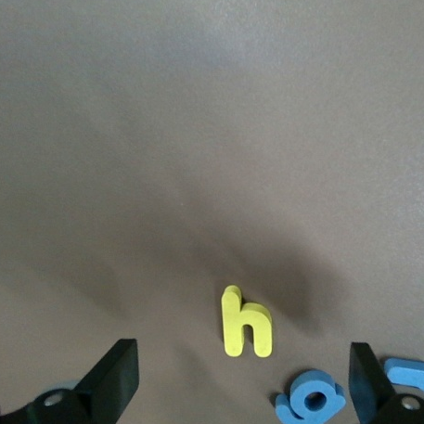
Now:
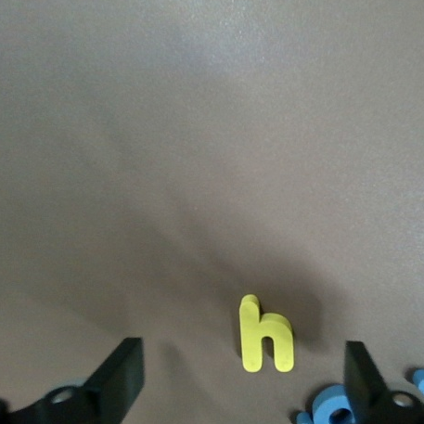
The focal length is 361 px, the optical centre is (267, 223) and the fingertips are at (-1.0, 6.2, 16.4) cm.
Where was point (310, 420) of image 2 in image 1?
[287, 402]
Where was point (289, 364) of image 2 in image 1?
[268, 350]
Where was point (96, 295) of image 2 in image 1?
[90, 284]
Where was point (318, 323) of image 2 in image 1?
[296, 313]
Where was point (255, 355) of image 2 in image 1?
[236, 341]
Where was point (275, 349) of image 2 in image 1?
[254, 336]
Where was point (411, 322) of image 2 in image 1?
[383, 314]
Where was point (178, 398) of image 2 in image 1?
[165, 380]
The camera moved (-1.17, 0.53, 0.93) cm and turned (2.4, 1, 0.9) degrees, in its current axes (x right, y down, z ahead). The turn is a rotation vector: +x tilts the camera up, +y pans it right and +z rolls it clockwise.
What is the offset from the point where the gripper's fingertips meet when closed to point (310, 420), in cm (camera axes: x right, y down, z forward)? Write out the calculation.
Same point in image 1: (287, 402)
Lens distortion: small
With the camera's turn undone = (287, 402) rotated by (-2.4, -1, -0.9) degrees = (284, 421)
Disparity in x = 284 - 310 = -26 px
Pixels from centre = 284 - 267 = 17 px
Depth = (focal length * move right - pixels from centre * move ahead) / disparity = (361 * (-1.17) - 17 * 0.93) / (-26) = (-422.37 - 15.81) / (-26) = -438.18 / (-26) = 16.9 cm
Right of the camera = (x - centre x) * depth / focal length = (310 - 267) * 16.9 / 361 = 2.0 cm
Down from the camera = (y - centre y) * depth / focal length = (420 - 223) * 16.9 / 361 = 9.2 cm
From the fingertips = (right, down, depth) - fingertips = (2.0, 9.2, 16.9) - (-1.0, 6.2, 16.4) = (3.0, 3.0, 0.5) cm
Is that point where the fingertips would close? no
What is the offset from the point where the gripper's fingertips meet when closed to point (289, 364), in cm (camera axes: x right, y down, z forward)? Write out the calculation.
Same point in image 1: (268, 350)
Lens distortion: small
With the camera's turn undone = (268, 350) rotated by (-2.4, -1, -0.9) degrees = (264, 367)
Disparity in x = 264 - 289 = -25 px
Pixels from centre = 264 - 267 = -3 px
Depth = (focal length * move right - pixels from centre * move ahead) / disparity = (361 * (-1.17) - (-3) * 0.93) / (-25) = (-422.37 - (-2.79)) / (-25) = -419.58 / (-25) = 16.8 cm
Right of the camera = (x - centre x) * depth / focal length = (289 - 267) * 16.8 / 361 = 1.0 cm
Down from the camera = (y - centre y) * depth / focal length = (364 - 223) * 16.8 / 361 = 6.6 cm
From the fingertips = (right, down, depth) - fingertips = (1.0, 6.6, 16.8) - (-1.0, 6.2, 16.4) = (2.0, 0.4, 0.4) cm
Is that point where the fingertips would close? maybe
